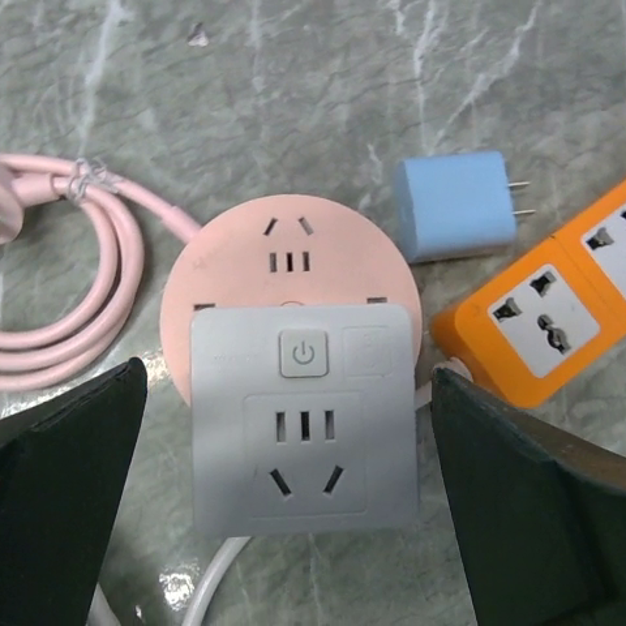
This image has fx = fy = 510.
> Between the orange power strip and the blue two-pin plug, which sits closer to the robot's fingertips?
The blue two-pin plug
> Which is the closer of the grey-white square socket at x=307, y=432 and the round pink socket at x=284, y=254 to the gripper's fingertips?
The grey-white square socket
